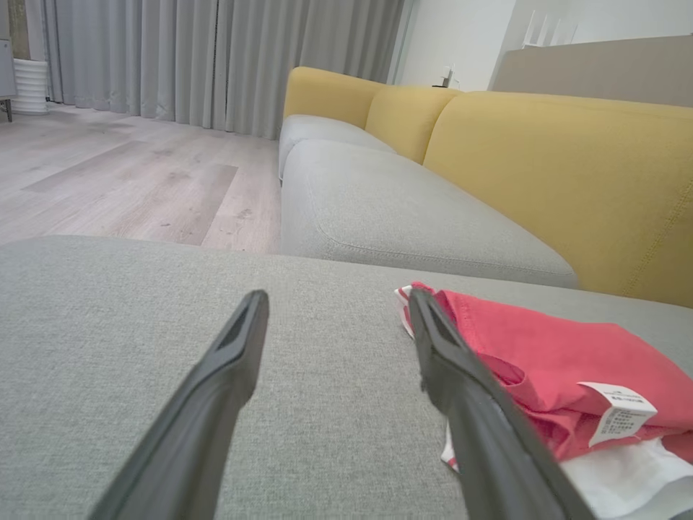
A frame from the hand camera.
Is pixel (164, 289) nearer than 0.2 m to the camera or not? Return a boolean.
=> false
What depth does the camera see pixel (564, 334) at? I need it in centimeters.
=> 25.6 cm
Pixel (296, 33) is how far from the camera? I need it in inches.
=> 124.3 in
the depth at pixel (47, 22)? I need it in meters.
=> 2.744 m
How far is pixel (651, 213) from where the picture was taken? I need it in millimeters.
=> 640 mm
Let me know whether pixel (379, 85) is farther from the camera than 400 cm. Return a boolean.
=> false
